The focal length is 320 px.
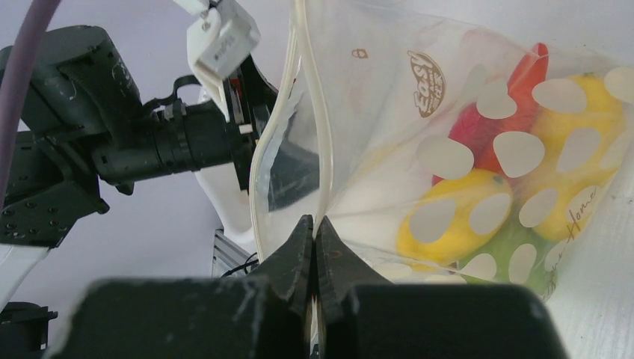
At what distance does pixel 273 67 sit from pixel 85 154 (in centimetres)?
43.3

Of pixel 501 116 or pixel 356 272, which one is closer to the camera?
pixel 356 272

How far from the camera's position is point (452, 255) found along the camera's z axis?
25.2 centimetres

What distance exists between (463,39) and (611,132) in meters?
0.154

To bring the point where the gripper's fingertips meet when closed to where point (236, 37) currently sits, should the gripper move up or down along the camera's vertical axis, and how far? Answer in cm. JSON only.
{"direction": "up", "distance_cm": 11.4}

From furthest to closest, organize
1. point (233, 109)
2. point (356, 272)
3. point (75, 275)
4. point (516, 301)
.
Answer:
point (75, 275) → point (233, 109) → point (356, 272) → point (516, 301)

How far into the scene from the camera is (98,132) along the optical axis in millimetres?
240

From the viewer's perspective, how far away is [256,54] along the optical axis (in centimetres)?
64.3

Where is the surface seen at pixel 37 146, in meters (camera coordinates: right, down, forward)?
(-0.192, -0.021, 0.229)

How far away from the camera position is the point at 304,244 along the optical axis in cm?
10.6

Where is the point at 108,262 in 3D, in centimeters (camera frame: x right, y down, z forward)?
(-43.3, 18.3, 69.6)

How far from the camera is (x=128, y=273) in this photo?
723 mm

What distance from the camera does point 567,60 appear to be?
272mm

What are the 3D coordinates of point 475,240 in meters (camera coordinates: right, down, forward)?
(0.126, 0.048, 0.248)

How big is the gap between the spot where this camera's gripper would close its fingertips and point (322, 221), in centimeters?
1.7

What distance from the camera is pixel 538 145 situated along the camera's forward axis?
0.246m

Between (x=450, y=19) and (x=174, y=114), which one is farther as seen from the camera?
(x=450, y=19)

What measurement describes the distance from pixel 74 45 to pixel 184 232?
62.0 cm

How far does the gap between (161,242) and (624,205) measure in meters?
0.779

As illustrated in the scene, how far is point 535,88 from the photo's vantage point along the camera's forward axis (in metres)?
0.255

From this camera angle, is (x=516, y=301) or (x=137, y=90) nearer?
(x=516, y=301)

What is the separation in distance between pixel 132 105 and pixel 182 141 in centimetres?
4.3

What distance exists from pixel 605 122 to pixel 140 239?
0.785 m

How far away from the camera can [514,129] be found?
25.0 cm

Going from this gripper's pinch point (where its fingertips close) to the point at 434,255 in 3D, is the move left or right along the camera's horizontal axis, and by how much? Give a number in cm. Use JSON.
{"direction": "right", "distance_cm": 9.8}

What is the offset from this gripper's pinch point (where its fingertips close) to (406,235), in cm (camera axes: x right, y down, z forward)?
(7.7, 2.9, 11.3)

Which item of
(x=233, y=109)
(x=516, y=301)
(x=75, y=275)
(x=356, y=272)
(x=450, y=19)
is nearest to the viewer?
(x=516, y=301)
